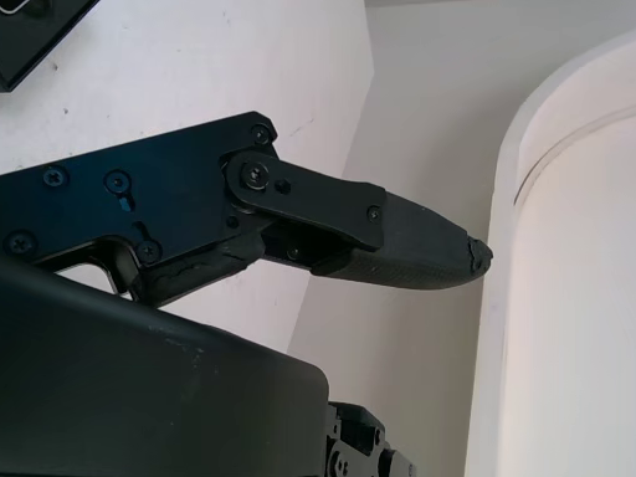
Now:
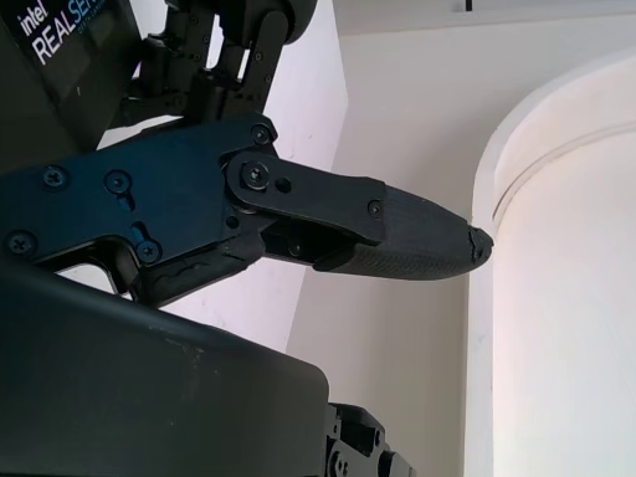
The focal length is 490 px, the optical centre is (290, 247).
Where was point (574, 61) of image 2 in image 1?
[615, 33]
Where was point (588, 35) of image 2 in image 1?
[632, 5]
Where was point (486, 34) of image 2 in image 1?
[523, 6]
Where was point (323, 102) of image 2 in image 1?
[347, 71]
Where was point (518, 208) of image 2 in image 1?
[546, 184]
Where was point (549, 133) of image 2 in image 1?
[583, 108]
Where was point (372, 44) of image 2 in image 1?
[404, 17]
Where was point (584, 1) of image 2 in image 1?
out of view
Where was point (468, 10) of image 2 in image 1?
out of view
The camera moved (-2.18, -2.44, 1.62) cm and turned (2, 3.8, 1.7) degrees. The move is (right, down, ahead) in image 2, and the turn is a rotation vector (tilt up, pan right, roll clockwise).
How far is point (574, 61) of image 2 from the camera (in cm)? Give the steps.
In image 1: (615, 33)
Lens distortion: small
Without the rotation = (615, 33) rotated by (-2, -3.8, -1.7) degrees = (560, 52)
Disparity in x = 560 - 574 = -14 px
Pixels from centre = 560 - 290 = 270 px
Depth = (focal length · move right - pixels from centre · move ahead) / disparity = (490 · (-2.18) - 270 · 1.62) / (-14) = (-1068.2 - 437.4) / (-14) = -1505.6 / (-14) = 107.5 cm
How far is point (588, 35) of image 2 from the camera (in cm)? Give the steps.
In image 1: (632, 5)
Lens distortion: small
Without the rotation = (632, 5) rotated by (-2, -3.8, -1.7) degrees = (574, 26)
Disparity in x = 574 - 588 = -14 px
Pixels from centre = 574 - 290 = 284 px
Depth = (focal length · move right - pixels from centre · move ahead) / disparity = (490 · (-2.18) - 284 · 1.62) / (-14) = (-1068.2 - 460.08) / (-14) = -1528.28 / (-14) = 109.2 cm
